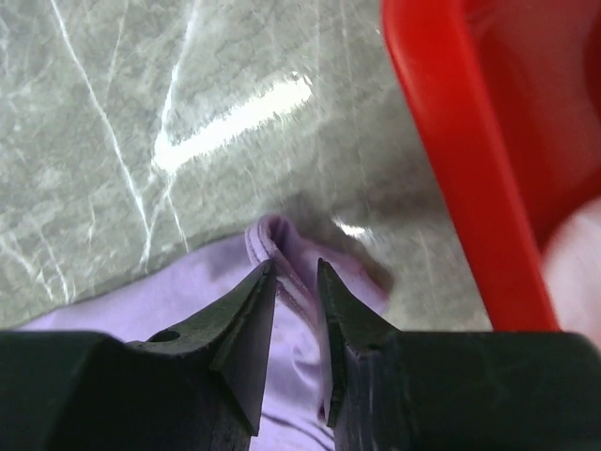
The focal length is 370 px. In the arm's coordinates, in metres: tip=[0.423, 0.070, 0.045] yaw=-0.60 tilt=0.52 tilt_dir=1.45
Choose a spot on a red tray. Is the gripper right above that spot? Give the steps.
Red tray: at (500, 77)
Going straight down, the gripper lands at: (311, 240)
Gap right in the picture ~ 0.068 m
Gap up in the picture ~ 0.072 m
Picture right, in the arm's axes = (cos(yaw), sin(yaw)) = (cos(-0.60), sin(-0.60)) = (0.825, -0.565)
Picture up, in the arm's axes = (-sin(yaw), cos(yaw)) = (0.565, 0.825)
Move = gap right * picture right + gap up * picture up = 0.068 * (0.825, -0.565) + 0.072 * (0.565, 0.825) = (0.097, 0.021) m
Target = tip + move = (0.423, 0.070) + (0.097, 0.021) = (0.520, 0.091) m
Distance to move = sqrt(0.097**2 + 0.021**2) = 0.099 m
Lined up (within 0.02 m)? 0.099 >= 0.02, so no
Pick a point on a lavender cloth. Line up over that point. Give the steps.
Lavender cloth: at (160, 301)
Going straight down, the gripper lands at: (311, 240)
Gap right in the picture ~ -0.086 m
Gap up in the picture ~ -0.047 m
Picture right, in the arm's axes = (cos(yaw), sin(yaw)) = (cos(-0.60), sin(-0.60)) = (0.825, -0.565)
Picture up, in the arm's axes = (-sin(yaw), cos(yaw)) = (0.565, 0.825)
Move = gap right * picture right + gap up * picture up = -0.086 * (0.825, -0.565) + (-0.047) * (0.565, 0.825) = (-0.098, 0.010) m
Target = tip + move = (0.423, 0.070) + (-0.098, 0.010) = (0.325, 0.080) m
Distance to move = sqrt((-0.098)**2 + 0.010**2) = 0.099 m
Already lined up (within 0.02 m)? 0.099 >= 0.02, so no
